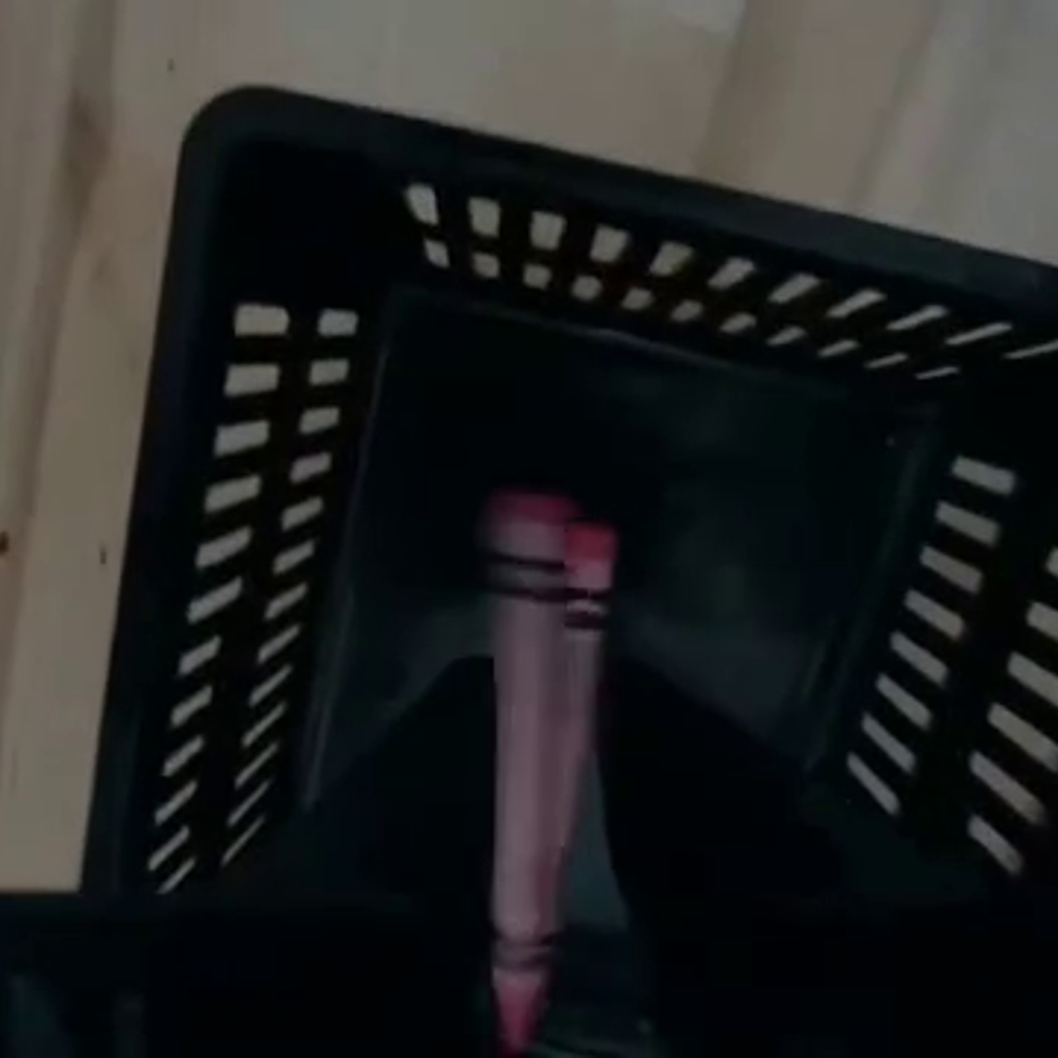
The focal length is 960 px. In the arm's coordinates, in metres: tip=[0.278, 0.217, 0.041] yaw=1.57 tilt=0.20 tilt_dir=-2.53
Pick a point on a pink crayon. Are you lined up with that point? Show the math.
Pink crayon: at (533, 515)
Going straight down, the gripper lands at: (572, 627)
Offset right in the image ≈ -0.007 m
Offset up in the image ≈ 0.016 m
Image right, in the arm's axes = (cos(yaw), sin(yaw)) = (cos(1.57), sin(1.57)) = (0.001, 1.000)
Image up, in the arm's axes = (-sin(yaw), cos(yaw)) = (-1.000, 0.001)
Move = offset right × image right + offset up × image up = -0.007 × (0.001, 1.000) + 0.016 × (-1.000, 0.001) = (-0.016, -0.007) m
Goal = tip + move = (0.278, 0.217) + (-0.016, -0.007) = (0.262, 0.210) m
Distance to move = √((-0.016)² + (-0.007)²) = 0.017 m
Lined up (within 0.02 m)? 0.017 < 0.02, so yes
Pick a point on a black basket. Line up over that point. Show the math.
Black basket: at (936, 454)
Going straight down, the gripper lands at: (572, 627)
Offset right in the image ≈ 0.052 m
Offset up in the image ≈ 0.026 m
Image right, in the arm's axes = (cos(yaw), sin(yaw)) = (cos(1.57), sin(1.57)) = (0.001, 1.000)
Image up, in the arm's axes = (-sin(yaw), cos(yaw)) = (-1.000, 0.001)
Move = offset right × image right + offset up × image up = 0.052 × (0.001, 1.000) + 0.026 × (-1.000, 0.001) = (-0.026, 0.052) m
Goal = tip + move = (0.278, 0.217) + (-0.026, 0.052) = (0.252, 0.269) m
Distance to move = √((-0.026)² + 0.052²) = 0.058 m
Already lined up (within 0.02 m)? 0.058 ≥ 0.02, so no
